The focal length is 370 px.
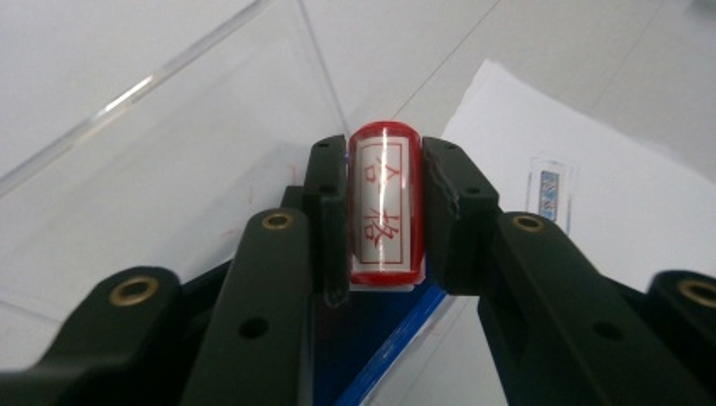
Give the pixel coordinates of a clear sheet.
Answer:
(169,159)

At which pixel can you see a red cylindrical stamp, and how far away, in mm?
(384, 203), 105 mm

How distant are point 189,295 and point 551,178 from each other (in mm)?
199

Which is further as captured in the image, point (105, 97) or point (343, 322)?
point (105, 97)

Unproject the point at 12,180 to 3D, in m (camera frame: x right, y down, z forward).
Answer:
(-0.185, -0.012, 0.195)

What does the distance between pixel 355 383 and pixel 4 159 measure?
220 millimetres

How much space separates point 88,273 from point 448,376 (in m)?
0.181

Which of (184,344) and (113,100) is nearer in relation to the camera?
(184,344)

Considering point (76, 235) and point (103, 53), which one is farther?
point (103, 53)

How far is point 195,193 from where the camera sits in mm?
196

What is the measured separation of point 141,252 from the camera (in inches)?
7.23

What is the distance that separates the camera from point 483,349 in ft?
0.571

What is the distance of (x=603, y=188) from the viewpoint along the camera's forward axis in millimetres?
205

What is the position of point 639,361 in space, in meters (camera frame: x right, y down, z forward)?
(0.037, 0.021, 0.048)

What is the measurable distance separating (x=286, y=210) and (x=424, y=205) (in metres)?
0.043

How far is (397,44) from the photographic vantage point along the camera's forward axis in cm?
23.7

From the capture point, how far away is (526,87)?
229 millimetres

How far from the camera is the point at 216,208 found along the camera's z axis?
194mm

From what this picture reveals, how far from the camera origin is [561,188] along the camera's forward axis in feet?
0.671
